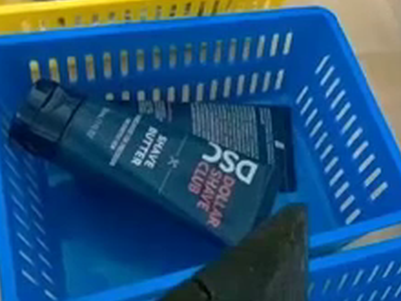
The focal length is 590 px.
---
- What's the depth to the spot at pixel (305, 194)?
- approximately 28 cm
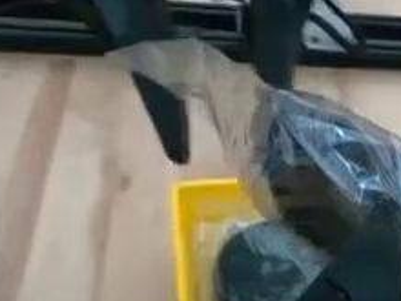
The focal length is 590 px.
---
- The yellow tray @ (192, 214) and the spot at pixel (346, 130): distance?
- approximately 28 cm
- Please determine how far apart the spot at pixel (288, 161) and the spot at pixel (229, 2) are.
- approximately 53 cm
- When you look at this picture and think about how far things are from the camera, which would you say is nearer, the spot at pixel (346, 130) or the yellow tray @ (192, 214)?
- the spot at pixel (346, 130)
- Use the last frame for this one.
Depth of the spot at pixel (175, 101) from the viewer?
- approximately 16 cm
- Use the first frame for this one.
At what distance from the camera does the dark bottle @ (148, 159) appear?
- approximately 23 cm
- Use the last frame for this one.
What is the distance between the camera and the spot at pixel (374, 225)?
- approximately 9 cm
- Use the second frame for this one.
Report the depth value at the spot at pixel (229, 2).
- approximately 62 cm
